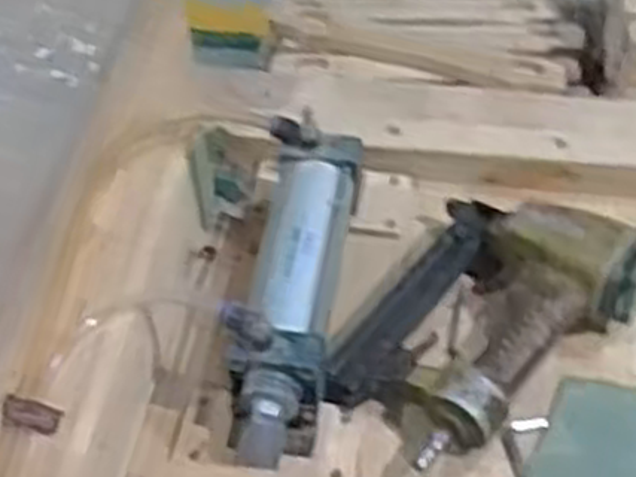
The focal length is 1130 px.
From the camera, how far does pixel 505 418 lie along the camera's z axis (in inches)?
29.16

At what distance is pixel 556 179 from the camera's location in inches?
35.62

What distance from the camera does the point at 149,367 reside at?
0.78 m

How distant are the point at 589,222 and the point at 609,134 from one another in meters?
0.15

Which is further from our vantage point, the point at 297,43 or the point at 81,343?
the point at 297,43

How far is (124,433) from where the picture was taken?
744 mm

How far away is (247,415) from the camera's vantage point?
2.364 ft

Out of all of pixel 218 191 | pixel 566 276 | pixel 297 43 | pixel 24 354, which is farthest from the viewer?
pixel 297 43

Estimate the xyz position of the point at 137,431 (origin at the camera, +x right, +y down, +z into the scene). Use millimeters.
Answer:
(-124, 133, 776)

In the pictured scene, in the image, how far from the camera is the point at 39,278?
2.344ft

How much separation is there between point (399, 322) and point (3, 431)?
0.943ft

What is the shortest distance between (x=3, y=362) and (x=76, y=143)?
166mm

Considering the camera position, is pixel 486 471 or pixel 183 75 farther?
pixel 183 75

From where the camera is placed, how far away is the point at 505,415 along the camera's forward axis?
0.74m

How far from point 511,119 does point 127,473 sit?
429 millimetres

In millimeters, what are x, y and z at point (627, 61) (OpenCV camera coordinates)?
(464, -264, 1725)

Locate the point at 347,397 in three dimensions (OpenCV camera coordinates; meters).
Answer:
(0.020, 0.109, 0.774)

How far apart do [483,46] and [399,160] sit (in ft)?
3.13

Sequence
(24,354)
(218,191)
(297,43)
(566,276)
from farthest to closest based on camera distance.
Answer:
(297,43) → (218,191) → (566,276) → (24,354)

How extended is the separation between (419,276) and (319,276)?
8.0 cm

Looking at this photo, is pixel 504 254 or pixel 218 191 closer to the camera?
pixel 504 254

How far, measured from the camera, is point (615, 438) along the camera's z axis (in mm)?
761

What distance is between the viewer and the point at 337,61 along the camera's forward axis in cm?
184.5
